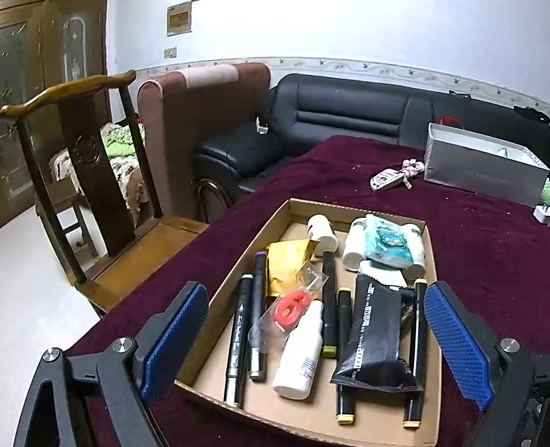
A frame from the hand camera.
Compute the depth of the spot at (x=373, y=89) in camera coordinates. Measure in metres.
Roughly 1.42 m.
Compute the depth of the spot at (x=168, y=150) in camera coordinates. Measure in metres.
Roughly 1.25 m.
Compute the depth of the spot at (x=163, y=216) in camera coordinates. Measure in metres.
Roughly 0.94 m.
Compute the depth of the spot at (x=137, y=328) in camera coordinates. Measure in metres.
Roughly 0.25 m.
